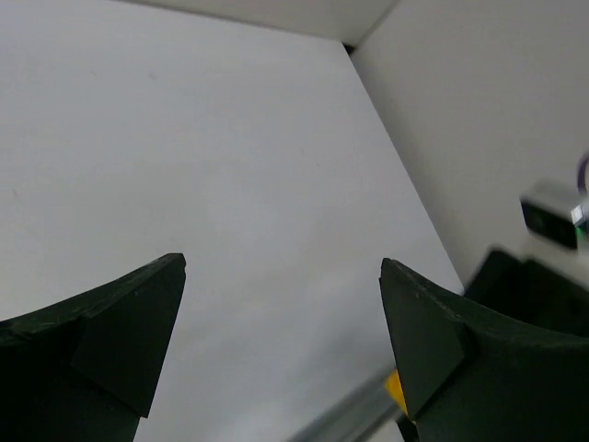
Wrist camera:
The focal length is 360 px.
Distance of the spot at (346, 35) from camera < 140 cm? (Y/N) Y.
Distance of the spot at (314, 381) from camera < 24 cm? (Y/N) N.
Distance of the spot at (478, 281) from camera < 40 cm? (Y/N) Y.
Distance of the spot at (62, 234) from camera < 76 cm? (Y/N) Y.
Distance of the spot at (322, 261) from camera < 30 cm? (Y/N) N.
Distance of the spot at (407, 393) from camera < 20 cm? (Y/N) Y.
